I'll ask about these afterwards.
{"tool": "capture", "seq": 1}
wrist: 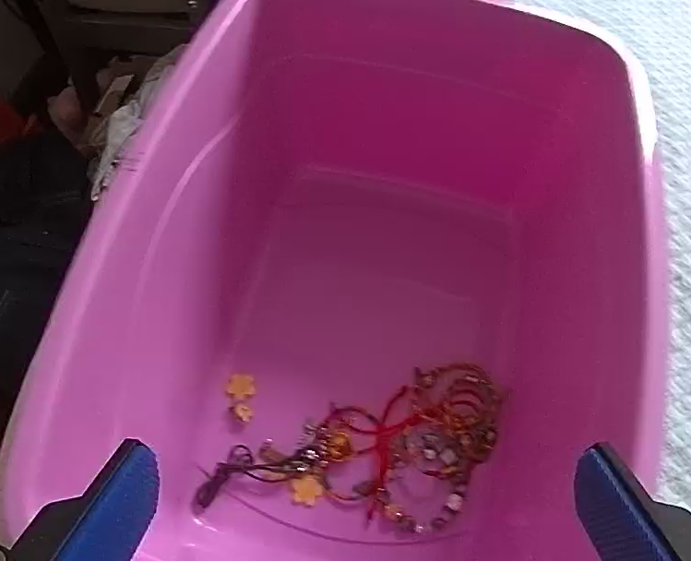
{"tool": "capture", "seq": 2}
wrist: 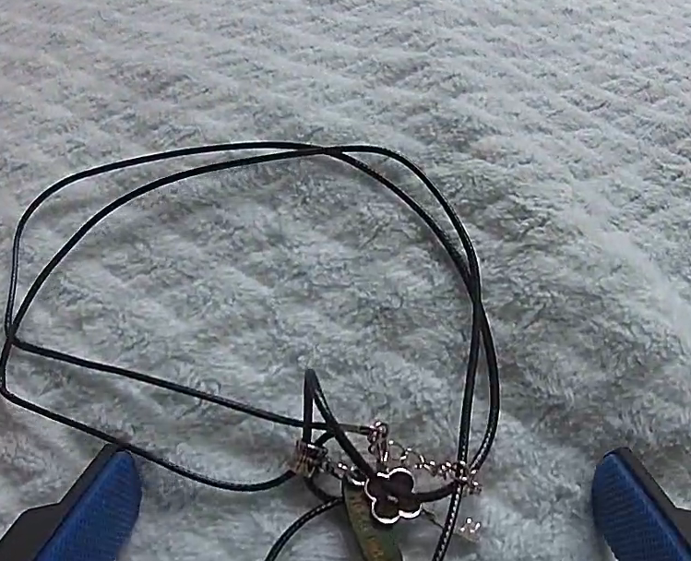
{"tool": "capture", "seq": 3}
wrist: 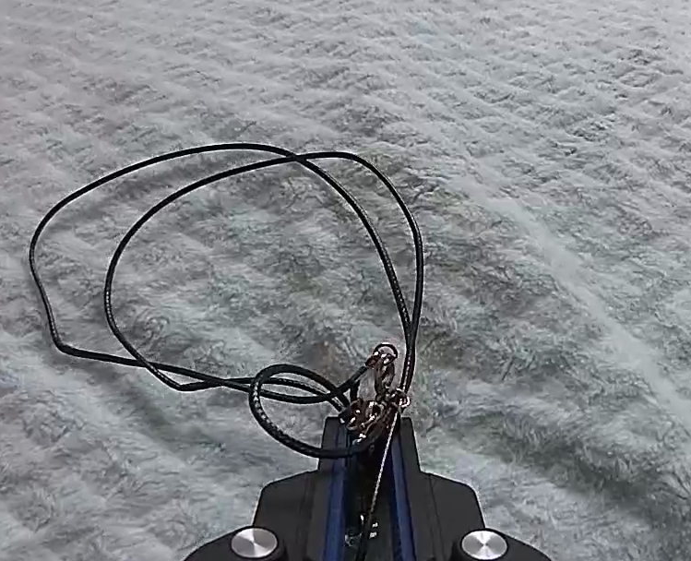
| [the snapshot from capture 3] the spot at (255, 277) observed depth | 148 mm |
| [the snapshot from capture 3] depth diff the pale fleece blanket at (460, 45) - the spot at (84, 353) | 89 mm |
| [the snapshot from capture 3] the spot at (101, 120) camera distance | 190 mm |
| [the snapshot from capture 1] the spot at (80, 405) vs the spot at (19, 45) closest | the spot at (80, 405) |
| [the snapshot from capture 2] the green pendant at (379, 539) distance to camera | 97 mm |
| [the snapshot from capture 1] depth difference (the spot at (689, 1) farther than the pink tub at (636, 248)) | 350 mm |
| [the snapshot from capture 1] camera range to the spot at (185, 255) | 310 mm |
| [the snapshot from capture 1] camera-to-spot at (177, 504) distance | 342 mm |
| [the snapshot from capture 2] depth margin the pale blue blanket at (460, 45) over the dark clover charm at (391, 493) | 80 mm |
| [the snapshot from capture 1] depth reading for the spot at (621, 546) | 86 mm |
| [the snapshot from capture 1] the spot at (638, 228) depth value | 242 mm |
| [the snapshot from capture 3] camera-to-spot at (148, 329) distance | 138 mm |
